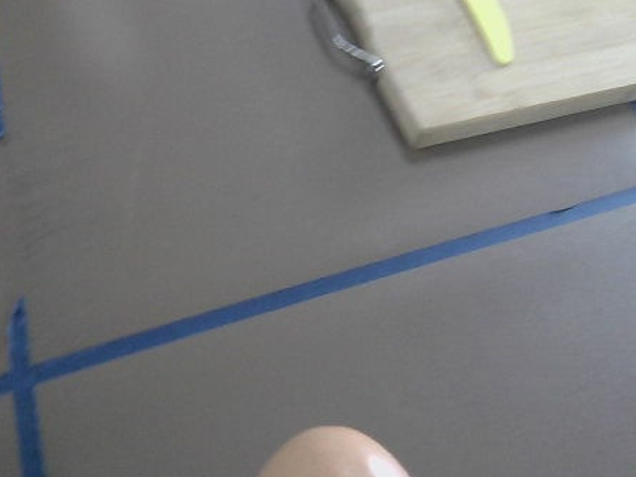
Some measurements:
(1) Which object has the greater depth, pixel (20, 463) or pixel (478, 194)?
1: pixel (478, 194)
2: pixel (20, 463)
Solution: 1
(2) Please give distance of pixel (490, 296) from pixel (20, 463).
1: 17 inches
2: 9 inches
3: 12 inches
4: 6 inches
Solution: 2
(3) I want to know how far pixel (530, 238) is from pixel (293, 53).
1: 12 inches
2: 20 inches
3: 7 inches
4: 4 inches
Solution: 3
